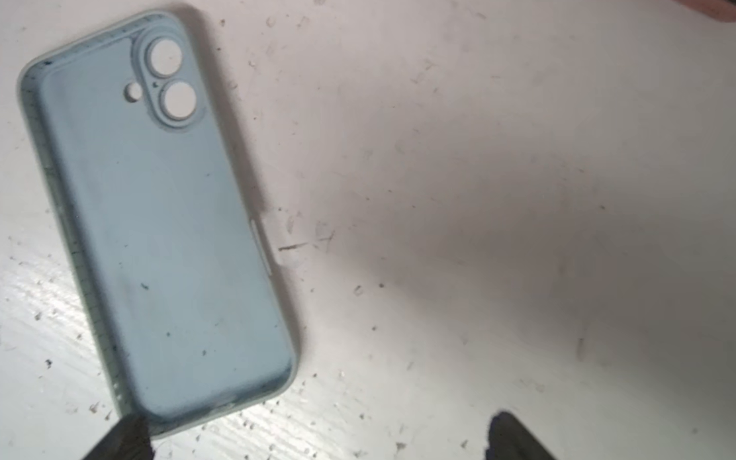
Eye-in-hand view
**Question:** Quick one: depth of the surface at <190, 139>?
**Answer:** It's roughly 6.9 inches from the lens.

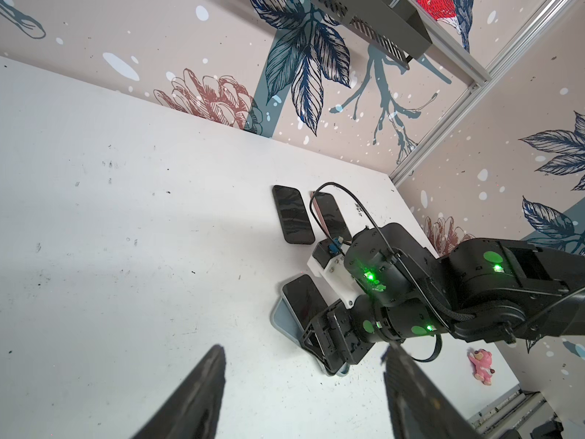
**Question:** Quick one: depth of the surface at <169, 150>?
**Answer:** It's roughly 20.2 inches from the lens.

